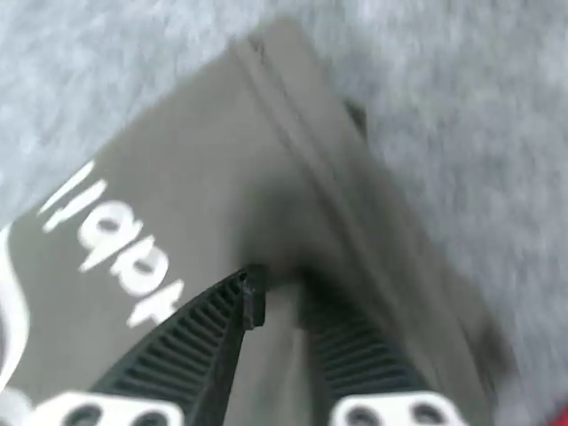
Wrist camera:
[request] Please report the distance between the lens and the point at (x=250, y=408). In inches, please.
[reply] It's 5.4in away.
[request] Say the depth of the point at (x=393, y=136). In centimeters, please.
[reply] Roughly 13.4cm from the viewpoint.
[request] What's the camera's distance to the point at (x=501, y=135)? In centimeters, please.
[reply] 13.5cm from the camera.
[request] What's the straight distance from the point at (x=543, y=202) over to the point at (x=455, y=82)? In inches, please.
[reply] Approximately 2.1in.
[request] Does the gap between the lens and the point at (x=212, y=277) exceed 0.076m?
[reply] yes
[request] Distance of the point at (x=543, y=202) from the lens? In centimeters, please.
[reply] Roughly 14.0cm from the viewpoint.
